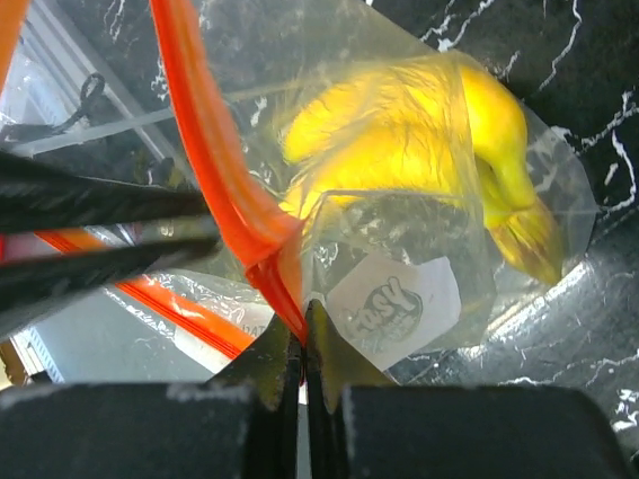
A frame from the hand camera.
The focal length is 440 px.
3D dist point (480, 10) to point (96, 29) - 16.6 inches
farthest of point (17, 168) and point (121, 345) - point (121, 345)
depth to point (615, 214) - 9.5 inches
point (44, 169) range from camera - 3.4 inches
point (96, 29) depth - 19.2 inches
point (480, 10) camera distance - 10.4 inches
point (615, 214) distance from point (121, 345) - 21.7 inches
